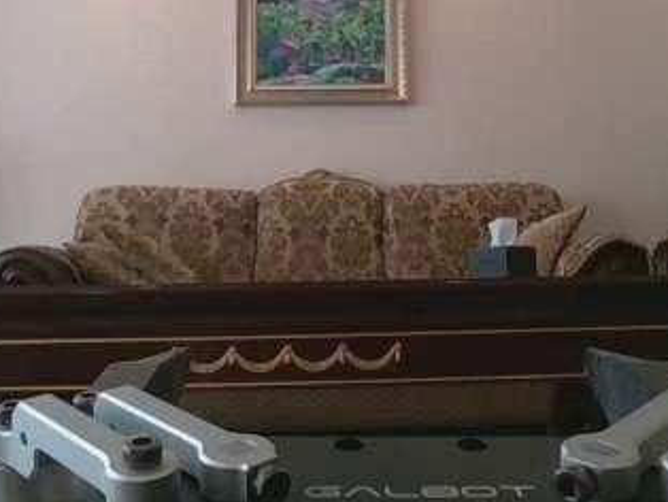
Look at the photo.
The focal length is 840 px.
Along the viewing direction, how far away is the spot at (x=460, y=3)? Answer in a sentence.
The camera's distance to the spot at (x=460, y=3) comes out to 12.6ft.

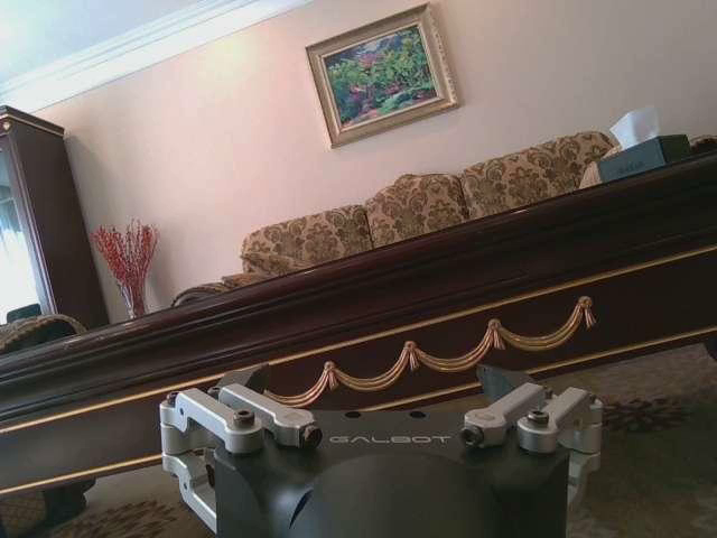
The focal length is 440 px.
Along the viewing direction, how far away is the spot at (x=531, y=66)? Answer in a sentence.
The camera's distance to the spot at (x=531, y=66) comes out to 8.2ft.

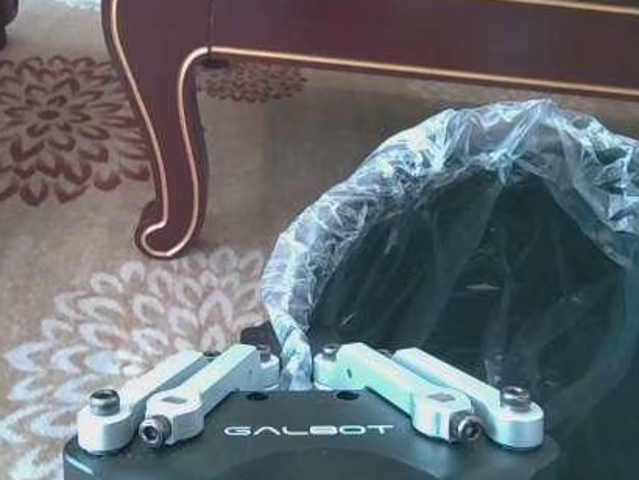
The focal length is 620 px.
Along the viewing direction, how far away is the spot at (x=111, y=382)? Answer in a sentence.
The camera's distance to the spot at (x=111, y=382) comes out to 2.2ft.

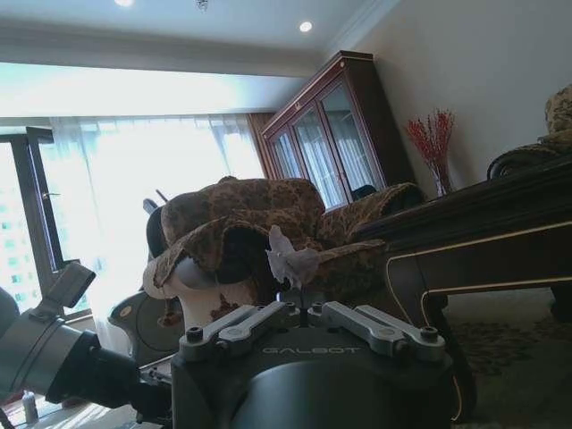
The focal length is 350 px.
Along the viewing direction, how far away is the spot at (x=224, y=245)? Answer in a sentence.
The camera's distance to the spot at (x=224, y=245) comes out to 3.6ft.

